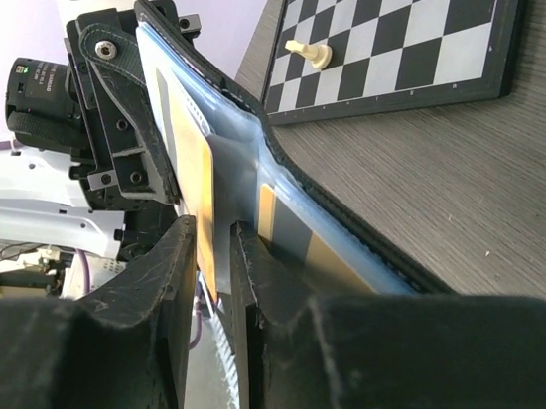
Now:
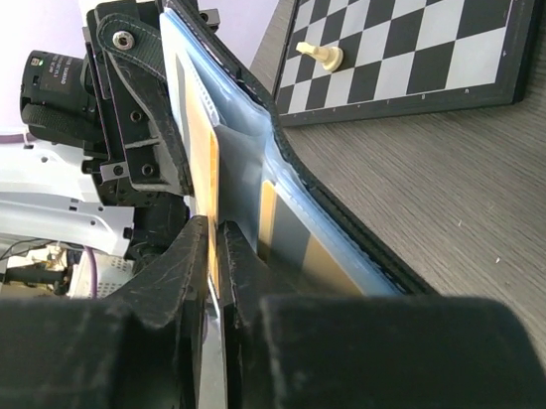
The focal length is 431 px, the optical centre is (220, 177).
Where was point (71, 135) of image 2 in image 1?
[58, 142]
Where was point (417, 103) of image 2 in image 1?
[406, 99]
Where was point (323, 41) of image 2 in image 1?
[311, 39]
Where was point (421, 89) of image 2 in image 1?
[409, 85]
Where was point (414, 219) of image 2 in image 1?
[405, 215]
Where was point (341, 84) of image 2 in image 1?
[330, 82]
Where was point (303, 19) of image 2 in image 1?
[291, 18]
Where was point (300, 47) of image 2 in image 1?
[289, 45]
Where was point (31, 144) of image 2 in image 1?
[18, 151]
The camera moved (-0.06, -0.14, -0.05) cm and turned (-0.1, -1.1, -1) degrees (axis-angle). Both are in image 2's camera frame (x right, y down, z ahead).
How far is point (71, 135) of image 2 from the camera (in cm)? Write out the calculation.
Match in image 1: (58, 142)
Lens distortion: small
Without the rotation = (58, 142) rotated by (0.1, 1.1, 1) degrees = (68, 139)
Shift in y = 139 − 135 = 4 px, too small to triangulate
Depth by eye ≈ 33.2 cm
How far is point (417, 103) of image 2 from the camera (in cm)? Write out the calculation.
Match in image 1: (406, 99)
Lens distortion: small
Without the rotation = (406, 99) rotated by (0.1, 1.1, 1) degrees = (417, 101)
Shift in y = 101 − 103 = -2 px, too small to triangulate
Depth by eye ≈ 31.1 cm
